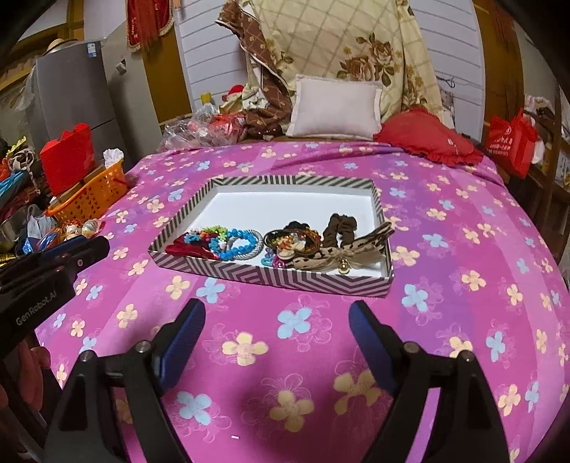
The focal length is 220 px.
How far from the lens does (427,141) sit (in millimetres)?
500

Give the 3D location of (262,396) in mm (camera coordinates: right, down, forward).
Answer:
(-11, 136, 158)

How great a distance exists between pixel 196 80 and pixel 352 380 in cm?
149.0

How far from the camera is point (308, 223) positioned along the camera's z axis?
0.33m

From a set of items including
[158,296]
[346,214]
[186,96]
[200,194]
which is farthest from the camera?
[186,96]

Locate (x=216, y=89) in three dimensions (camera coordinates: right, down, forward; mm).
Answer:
(-341, -895, 1006)

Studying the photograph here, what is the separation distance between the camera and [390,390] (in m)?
0.06

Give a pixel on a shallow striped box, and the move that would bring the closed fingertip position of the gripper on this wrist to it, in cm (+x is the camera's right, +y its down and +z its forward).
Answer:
[271, 276], offset (-0.5, -0.1, 10.6)

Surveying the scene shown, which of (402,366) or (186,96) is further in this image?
(186,96)

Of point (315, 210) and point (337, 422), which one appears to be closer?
point (337, 422)

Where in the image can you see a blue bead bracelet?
(239, 244)

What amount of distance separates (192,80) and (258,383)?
148.1 cm

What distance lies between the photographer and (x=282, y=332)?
0.679 ft

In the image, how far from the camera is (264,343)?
20.0cm

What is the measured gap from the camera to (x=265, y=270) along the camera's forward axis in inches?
9.05

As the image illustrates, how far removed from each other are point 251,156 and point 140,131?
4.534 ft

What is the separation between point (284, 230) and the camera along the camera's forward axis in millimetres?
304

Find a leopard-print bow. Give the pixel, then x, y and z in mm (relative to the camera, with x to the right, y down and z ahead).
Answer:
[342,251], at (80, 10, 250)

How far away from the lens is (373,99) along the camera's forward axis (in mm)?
741
